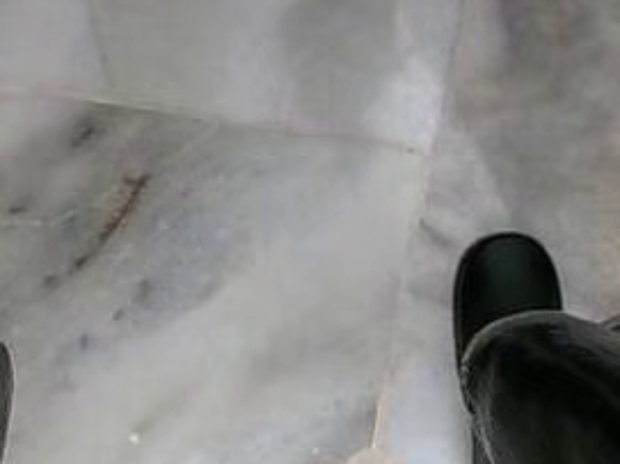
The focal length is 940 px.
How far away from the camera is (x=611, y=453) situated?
7.6cm

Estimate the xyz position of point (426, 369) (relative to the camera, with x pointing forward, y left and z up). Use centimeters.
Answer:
(64.7, -7.9, -9.5)

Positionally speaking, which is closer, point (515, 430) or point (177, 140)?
point (515, 430)

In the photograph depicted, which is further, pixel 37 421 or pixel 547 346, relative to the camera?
pixel 37 421

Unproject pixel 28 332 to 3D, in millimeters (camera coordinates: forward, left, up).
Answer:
(655, 205, -73)

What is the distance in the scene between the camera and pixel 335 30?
0.646m

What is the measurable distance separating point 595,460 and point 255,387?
58.4cm

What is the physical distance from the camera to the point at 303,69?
0.647 meters

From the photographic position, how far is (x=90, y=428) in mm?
655

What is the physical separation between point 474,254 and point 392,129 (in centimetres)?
10.2

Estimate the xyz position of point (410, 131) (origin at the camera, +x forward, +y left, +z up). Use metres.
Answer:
(0.645, -0.067, 0.067)

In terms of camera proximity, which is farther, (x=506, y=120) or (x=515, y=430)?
(x=506, y=120)

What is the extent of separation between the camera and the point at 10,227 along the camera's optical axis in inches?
25.77

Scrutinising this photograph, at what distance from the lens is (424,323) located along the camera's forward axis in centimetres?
64.7

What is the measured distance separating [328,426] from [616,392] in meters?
0.582

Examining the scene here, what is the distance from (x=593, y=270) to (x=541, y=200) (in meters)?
0.059

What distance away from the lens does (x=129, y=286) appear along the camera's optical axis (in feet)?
2.142

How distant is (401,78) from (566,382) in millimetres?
572

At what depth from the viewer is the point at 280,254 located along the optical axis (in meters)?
0.649

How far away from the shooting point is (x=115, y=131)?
25.63 inches

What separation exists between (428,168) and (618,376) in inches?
22.31
